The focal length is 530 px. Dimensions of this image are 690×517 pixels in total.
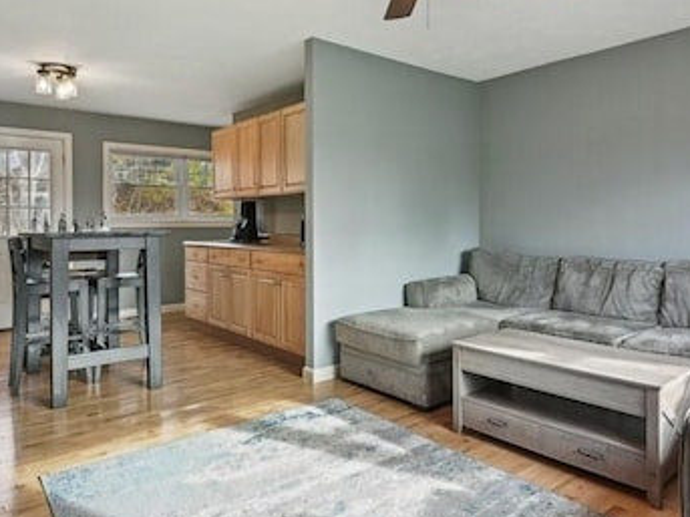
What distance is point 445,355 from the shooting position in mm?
3383

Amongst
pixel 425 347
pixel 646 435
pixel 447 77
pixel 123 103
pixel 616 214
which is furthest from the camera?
pixel 123 103

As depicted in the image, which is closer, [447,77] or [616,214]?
[616,214]

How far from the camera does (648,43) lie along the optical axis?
359cm

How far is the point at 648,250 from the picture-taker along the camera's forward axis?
3.73 meters

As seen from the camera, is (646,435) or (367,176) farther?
(367,176)

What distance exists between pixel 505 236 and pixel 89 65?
12.6ft

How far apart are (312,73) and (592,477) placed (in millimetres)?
3009

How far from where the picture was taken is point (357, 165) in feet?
13.3

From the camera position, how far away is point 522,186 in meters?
4.54

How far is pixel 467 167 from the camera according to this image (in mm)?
4819

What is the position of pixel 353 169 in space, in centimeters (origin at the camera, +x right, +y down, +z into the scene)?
(8, -68, 402)

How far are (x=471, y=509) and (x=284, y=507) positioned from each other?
758mm

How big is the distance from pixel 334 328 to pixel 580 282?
185 cm

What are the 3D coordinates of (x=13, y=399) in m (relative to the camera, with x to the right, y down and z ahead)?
(-2.10, 0.88, 3.75)

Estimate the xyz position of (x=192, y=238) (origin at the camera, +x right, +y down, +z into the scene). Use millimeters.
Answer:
(-1938, -296, 7194)

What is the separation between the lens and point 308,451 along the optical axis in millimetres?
2804

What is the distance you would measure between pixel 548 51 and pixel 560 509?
127 inches

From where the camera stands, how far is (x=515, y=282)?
168 inches

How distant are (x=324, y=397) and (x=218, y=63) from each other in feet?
9.13

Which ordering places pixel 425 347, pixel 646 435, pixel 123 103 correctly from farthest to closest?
pixel 123 103 → pixel 425 347 → pixel 646 435

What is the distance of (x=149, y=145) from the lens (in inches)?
267

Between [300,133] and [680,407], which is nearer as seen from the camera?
[680,407]
